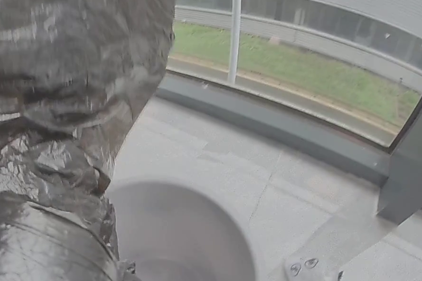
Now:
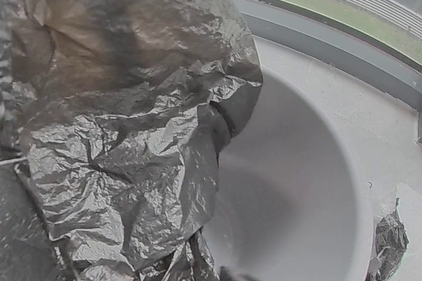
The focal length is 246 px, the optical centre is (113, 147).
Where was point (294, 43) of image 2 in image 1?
[267, 134]
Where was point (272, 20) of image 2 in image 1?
[248, 114]
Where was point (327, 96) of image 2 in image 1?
[292, 181]
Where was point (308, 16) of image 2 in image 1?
[281, 109]
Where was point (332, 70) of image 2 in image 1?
[300, 156]
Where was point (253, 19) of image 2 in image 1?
[233, 113]
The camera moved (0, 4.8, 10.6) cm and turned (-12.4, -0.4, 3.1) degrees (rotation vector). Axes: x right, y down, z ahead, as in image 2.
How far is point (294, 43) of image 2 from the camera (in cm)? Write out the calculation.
Match in image 1: (267, 134)
Lens distortion: too large to triangulate
Depth ~ 42.7 cm
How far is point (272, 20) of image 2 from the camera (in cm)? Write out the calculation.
Match in image 1: (248, 114)
Lens distortion: too large to triangulate
Depth ~ 43.3 cm
